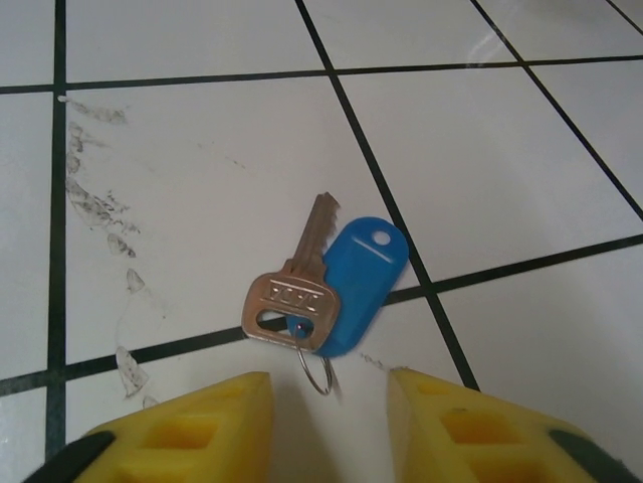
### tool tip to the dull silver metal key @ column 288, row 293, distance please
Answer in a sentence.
Measured at the fingertips, my distance to the dull silver metal key @ column 288, row 293 is 2.9 cm.

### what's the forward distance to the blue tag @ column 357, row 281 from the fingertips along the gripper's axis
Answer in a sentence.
The blue tag @ column 357, row 281 lies ahead of the gripper tips, along the gripper axis, by 3.1 cm.

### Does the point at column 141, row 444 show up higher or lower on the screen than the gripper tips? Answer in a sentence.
In the image, the point at column 141, row 444 appears lower than the gripper tips.

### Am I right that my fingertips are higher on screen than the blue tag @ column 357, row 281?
No.

